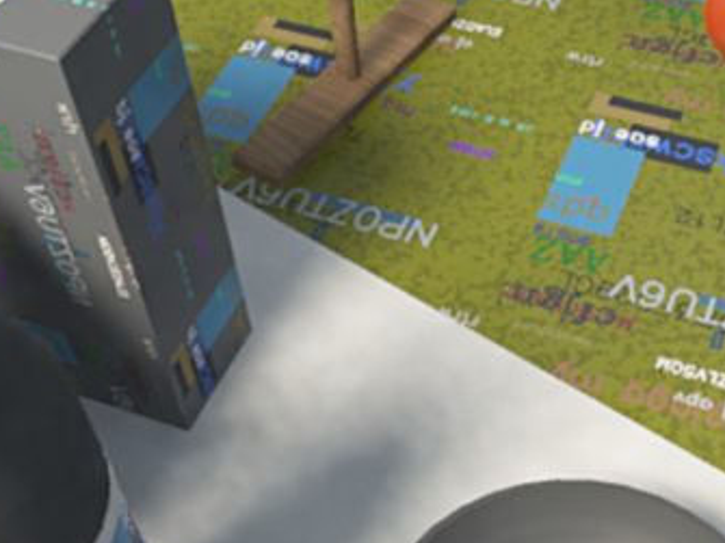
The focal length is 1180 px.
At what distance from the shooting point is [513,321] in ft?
1.75

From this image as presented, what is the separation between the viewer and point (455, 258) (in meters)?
0.56

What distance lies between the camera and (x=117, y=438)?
1.651ft

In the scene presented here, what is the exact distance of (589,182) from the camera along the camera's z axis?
1.930ft

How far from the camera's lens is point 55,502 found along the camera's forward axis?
275mm

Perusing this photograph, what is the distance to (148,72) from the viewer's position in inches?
16.08

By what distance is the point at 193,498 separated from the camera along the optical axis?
47.9 cm

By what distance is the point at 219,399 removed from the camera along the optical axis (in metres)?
0.51
